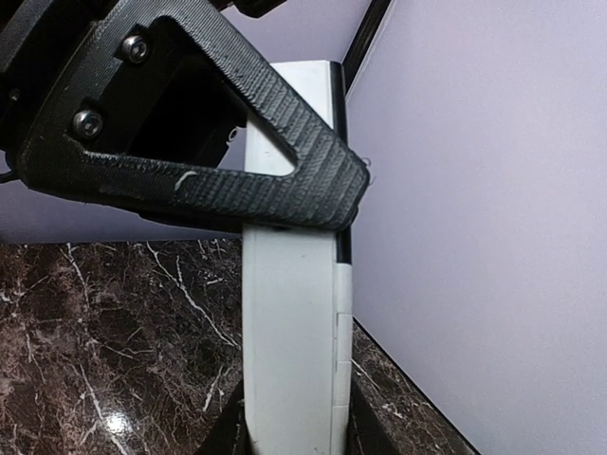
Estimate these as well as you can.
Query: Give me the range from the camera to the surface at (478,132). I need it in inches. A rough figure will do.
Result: 20 in
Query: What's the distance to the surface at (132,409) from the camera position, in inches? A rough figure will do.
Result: 13 in
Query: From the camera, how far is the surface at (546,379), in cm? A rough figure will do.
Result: 39 cm
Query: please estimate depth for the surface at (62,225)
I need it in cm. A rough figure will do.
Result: 51 cm
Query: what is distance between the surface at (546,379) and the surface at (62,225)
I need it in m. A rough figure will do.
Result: 0.92 m
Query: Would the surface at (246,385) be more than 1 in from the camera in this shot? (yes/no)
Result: Yes
